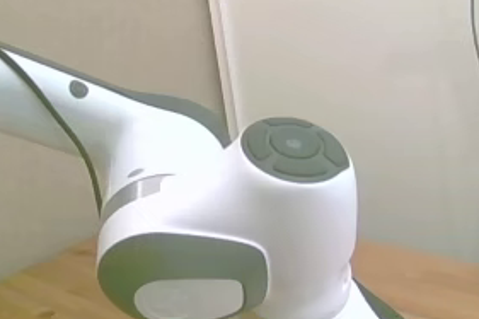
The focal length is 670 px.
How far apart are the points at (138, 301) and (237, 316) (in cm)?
17.6
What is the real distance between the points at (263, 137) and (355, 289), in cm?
16.0
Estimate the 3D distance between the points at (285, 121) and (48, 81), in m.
0.167
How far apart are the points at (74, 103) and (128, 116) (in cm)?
4.2
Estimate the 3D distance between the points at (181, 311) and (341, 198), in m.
0.127
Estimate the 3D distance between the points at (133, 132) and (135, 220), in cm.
9.3
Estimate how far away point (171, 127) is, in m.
0.493
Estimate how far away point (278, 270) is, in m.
0.441
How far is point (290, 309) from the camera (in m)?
0.468
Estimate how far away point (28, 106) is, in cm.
46.4
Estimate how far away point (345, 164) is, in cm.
42.4
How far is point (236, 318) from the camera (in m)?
0.588
